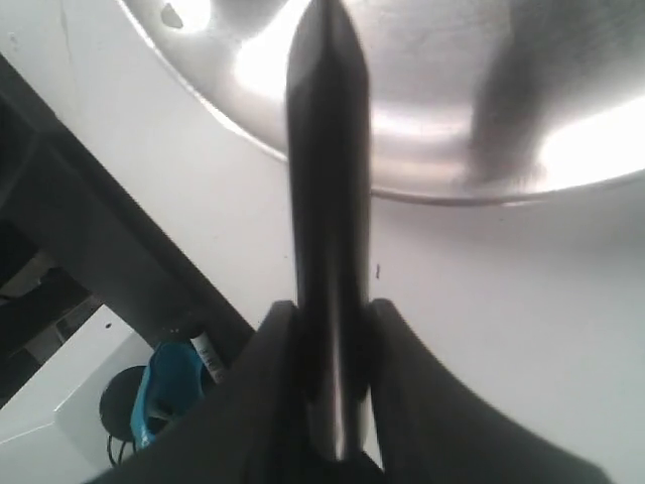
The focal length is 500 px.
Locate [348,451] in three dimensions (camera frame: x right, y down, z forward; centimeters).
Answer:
(0.6, 5.0, 10.8)

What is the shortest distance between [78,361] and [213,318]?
184 millimetres

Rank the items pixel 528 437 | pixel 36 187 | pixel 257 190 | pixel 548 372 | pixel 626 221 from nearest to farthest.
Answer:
1. pixel 528 437
2. pixel 626 221
3. pixel 548 372
4. pixel 257 190
5. pixel 36 187

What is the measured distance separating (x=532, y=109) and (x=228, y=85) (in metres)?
0.106

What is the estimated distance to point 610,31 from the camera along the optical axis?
122 millimetres

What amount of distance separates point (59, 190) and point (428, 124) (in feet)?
0.762

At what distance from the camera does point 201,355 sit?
0.431 meters

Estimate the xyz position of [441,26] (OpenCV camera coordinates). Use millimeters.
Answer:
(34, -54, 140)

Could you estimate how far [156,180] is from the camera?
0.789 feet

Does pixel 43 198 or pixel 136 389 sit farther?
pixel 136 389

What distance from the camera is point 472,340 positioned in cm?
18.1

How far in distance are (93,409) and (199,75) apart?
1.310 feet

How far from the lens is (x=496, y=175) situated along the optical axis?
147 mm

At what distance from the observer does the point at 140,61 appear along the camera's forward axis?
0.214 m

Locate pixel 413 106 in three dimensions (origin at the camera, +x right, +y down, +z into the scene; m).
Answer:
(0.028, -0.035, 0.153)

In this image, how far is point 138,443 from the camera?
424 millimetres

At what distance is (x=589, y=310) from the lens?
154mm

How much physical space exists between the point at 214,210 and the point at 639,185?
0.163m

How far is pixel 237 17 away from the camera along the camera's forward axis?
0.171m

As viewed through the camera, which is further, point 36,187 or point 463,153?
point 36,187

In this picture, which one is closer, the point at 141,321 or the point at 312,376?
the point at 312,376

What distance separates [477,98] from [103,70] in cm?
17.1

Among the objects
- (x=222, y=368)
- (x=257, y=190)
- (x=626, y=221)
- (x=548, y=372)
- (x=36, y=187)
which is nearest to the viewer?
(x=626, y=221)
